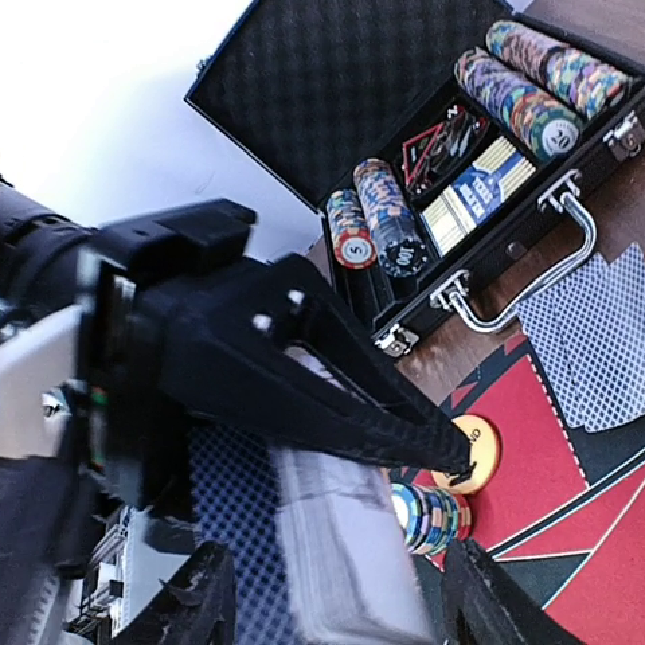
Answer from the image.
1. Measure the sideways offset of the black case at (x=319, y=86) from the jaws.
Left by 1.3 cm
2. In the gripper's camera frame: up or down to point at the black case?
Up
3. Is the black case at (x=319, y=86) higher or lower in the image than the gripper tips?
Higher
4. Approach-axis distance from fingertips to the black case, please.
42.4 cm
